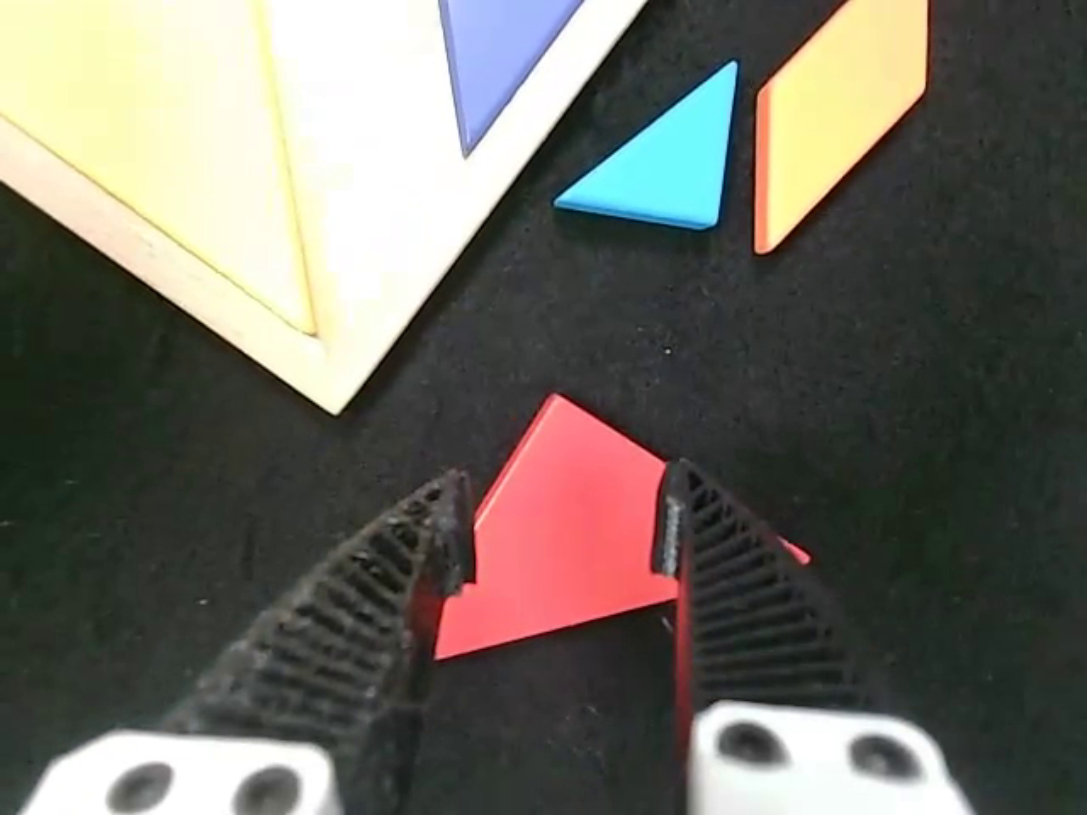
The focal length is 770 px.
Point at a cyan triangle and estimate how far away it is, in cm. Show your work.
Location: (668, 160)
Opposite edges: (642, 129), (715, 222)
Span in pixels = sqrt((715 - 642)^2 + (222 - 129)^2) = 118 px
True span: about 2.5 cm
Depth = focal length * true span / span in pixels = 770 * 2.5 / 118 = 16.3 cm
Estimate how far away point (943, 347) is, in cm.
17.9
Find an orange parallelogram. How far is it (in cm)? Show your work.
Location: (839, 116)
Opposite edges: (781, 68), (868, 152)
Span in pixels = sqrt((868 - 781)^2 + (152 - 68)^2) = 121 px
True span: about 2.6 cm
Depth = focal length * true span / span in pixels = 770 * 2.6 / 121 = 16.5 cm
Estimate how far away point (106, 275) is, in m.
0.156
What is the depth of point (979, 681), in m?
0.186
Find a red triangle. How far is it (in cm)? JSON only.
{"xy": [571, 561], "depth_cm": 16.6}
